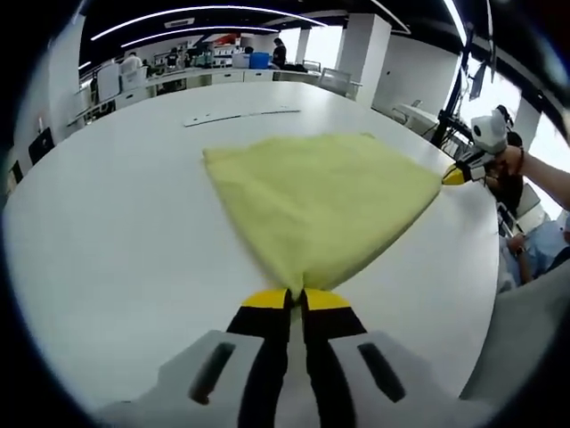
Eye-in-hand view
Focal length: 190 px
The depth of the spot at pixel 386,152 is 33.0cm.
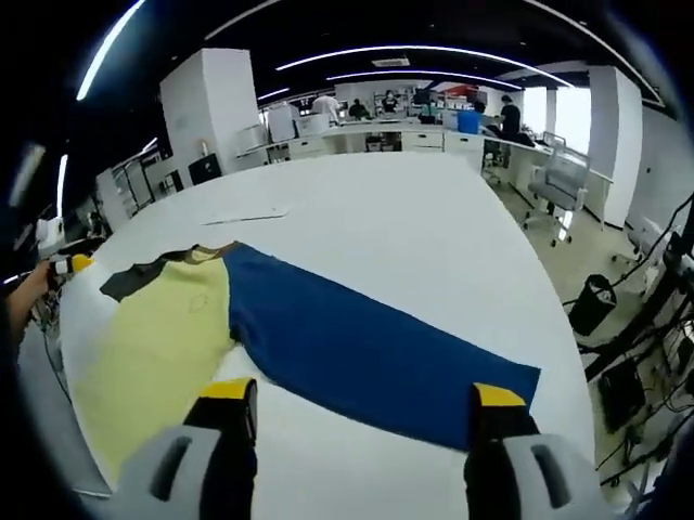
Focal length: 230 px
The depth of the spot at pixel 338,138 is 231.7cm.
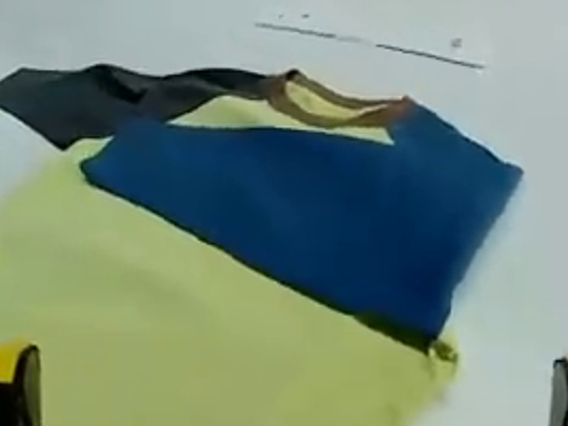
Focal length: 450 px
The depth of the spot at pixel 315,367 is 21.6cm.
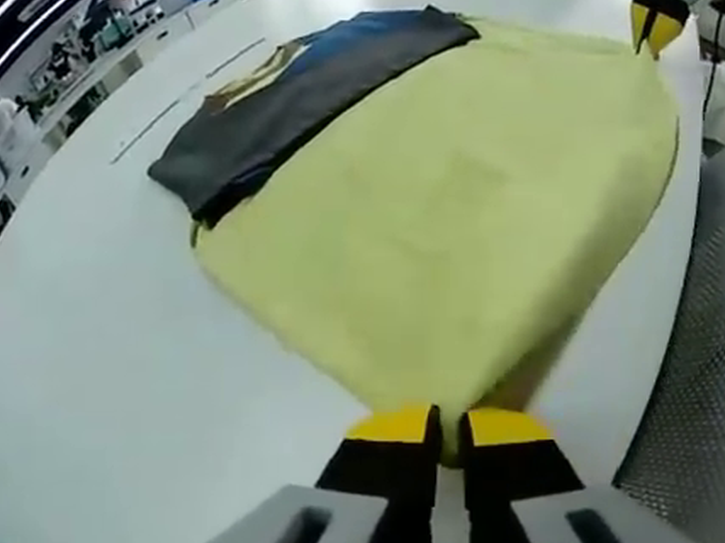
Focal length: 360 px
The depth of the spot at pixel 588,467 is 10.1cm.
